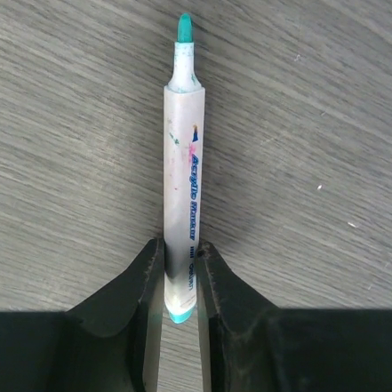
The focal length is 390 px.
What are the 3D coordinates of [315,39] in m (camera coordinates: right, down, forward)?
(0.036, -0.046, 0.115)

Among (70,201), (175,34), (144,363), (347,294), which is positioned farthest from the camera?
(347,294)

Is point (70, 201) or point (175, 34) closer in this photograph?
point (175, 34)

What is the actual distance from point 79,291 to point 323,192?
0.106 metres

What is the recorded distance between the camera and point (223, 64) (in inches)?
4.65

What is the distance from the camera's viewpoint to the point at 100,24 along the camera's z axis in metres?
0.112

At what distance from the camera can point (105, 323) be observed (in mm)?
70

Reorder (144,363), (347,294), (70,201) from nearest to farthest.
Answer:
(144,363), (70,201), (347,294)

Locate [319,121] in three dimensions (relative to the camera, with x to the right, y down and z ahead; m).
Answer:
(0.040, -0.024, 0.127)

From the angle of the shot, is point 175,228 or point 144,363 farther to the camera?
point 175,228

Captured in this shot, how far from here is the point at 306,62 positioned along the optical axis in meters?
0.118

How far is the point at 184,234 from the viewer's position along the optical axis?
134mm

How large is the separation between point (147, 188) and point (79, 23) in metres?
0.057

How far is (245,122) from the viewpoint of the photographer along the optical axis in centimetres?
12.7

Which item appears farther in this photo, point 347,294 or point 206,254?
point 347,294

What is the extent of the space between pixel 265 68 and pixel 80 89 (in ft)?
0.191

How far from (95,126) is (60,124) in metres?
0.012

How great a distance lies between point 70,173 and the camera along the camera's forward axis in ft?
0.443

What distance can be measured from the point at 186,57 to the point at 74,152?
50 mm

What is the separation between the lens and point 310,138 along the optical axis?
0.425ft

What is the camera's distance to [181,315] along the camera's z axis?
5.98 inches

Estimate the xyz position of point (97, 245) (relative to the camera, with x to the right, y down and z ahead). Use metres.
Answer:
(-0.039, 0.020, 0.150)

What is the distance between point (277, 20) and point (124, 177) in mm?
70
